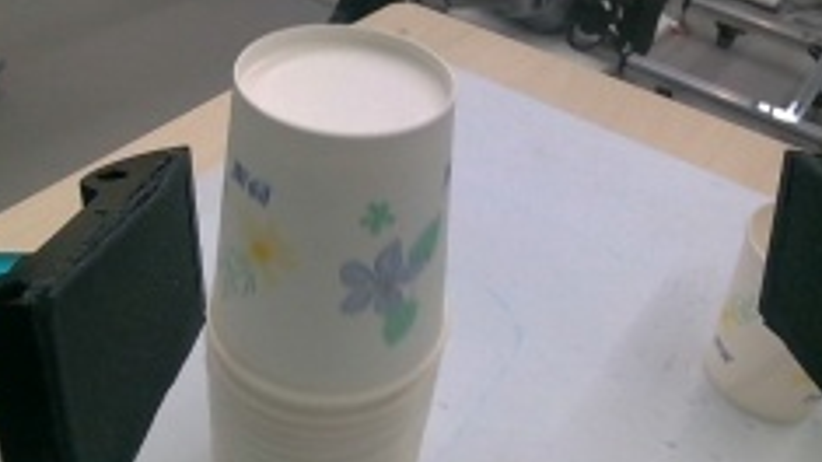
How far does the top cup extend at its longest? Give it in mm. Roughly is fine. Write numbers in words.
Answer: Ninety-nine millimetres
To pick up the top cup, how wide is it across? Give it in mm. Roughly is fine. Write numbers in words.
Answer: Fifty-six millimetres
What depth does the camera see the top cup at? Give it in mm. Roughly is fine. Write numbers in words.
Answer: One hundred eighty-three millimetres
